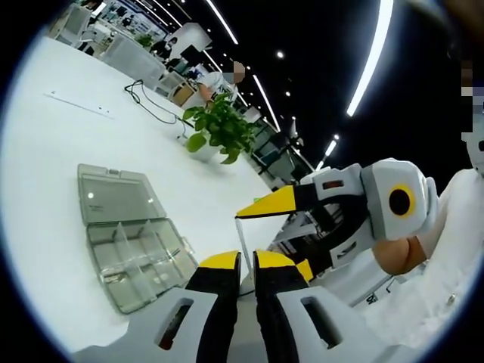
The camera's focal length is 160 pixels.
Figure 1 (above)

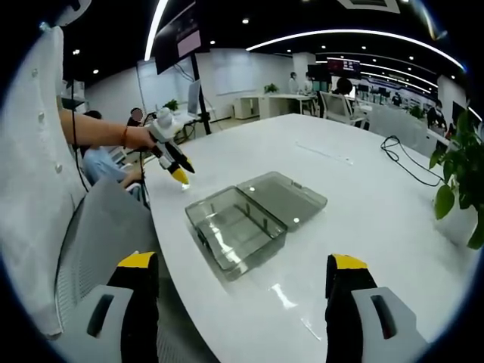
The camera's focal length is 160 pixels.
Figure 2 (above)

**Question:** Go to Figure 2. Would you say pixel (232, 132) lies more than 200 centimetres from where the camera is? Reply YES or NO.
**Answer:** NO.

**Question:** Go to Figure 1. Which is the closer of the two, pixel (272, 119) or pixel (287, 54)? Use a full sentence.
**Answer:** Of the two, pixel (272, 119) and pixel (287, 54), the one nearest the camera is pixel (287, 54).

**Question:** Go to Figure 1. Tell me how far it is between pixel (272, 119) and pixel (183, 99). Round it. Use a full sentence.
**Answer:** Going straight from pixel (272, 119) to pixel (183, 99) covers 309 centimetres.

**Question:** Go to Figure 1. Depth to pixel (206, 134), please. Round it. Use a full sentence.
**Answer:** From where the picture was taken, pixel (206, 134) is about 62 centimetres away.

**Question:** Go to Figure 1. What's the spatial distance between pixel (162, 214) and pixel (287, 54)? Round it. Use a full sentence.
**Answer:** The direct distance between pixel (162, 214) and pixel (287, 54) works out to 410 centimetres.

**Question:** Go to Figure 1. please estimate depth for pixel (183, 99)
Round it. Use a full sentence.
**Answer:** The distance between the lens and pixel (183, 99) is 404 centimetres.

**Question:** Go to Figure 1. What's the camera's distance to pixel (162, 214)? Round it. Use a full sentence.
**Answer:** The picture puts pixel (162, 214) at a depth of 26 centimetres.

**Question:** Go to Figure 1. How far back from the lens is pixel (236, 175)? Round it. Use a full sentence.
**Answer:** The camera is separated from pixel (236, 175) by 105 centimetres.

